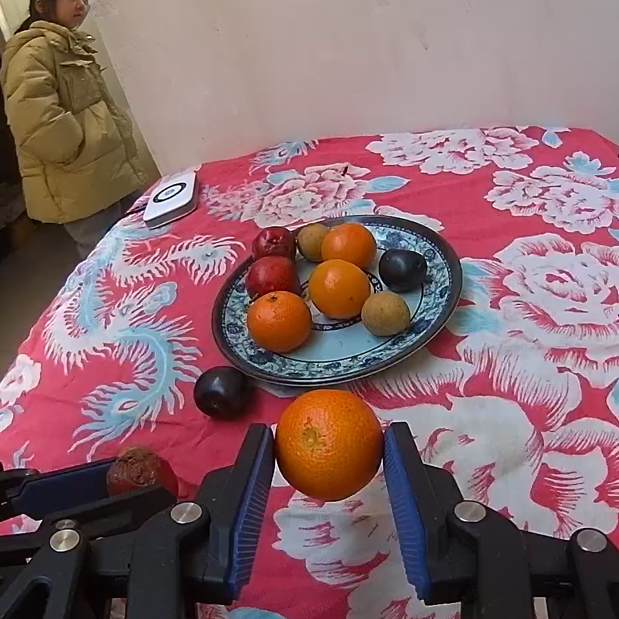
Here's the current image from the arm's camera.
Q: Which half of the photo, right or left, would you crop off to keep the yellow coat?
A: Right
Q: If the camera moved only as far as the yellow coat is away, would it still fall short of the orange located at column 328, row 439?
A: No
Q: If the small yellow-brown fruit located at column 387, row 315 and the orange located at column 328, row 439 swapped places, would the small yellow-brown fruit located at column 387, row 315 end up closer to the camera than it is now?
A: Yes
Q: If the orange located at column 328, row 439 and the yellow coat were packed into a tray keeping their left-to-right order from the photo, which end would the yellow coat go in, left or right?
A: Left
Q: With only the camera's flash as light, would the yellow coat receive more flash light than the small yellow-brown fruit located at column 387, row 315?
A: No
